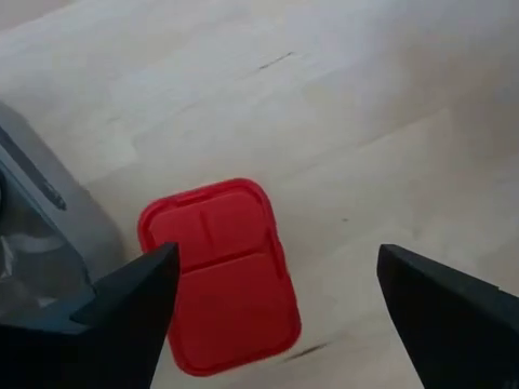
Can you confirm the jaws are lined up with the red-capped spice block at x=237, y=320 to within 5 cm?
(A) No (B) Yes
(B) Yes

